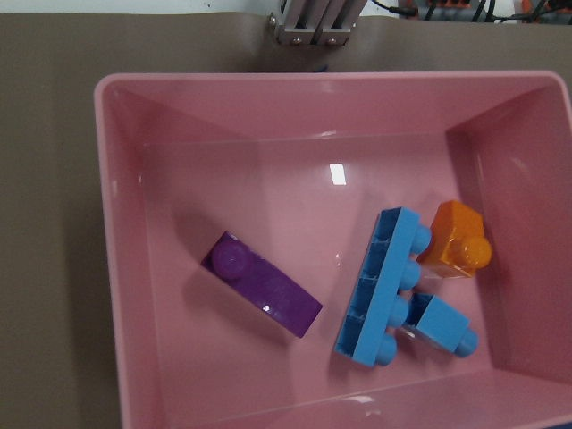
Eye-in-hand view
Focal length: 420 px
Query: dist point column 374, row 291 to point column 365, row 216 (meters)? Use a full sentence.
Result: The 3D distance between point column 374, row 291 and point column 365, row 216 comes to 0.073 m.
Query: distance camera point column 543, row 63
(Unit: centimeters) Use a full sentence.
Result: Relative to the camera, point column 543, row 63 sits at a depth of 43.2 cm.
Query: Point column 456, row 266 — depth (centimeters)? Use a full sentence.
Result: The camera is separated from point column 456, row 266 by 33.2 cm.
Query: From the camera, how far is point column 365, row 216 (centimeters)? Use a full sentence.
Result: Along the camera's viewing axis, point column 365, row 216 is 36.5 cm out.
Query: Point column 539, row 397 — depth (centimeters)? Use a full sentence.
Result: From the viewpoint of this photo, point column 539, row 397 is 29.8 cm away.
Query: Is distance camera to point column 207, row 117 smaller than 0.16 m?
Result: no
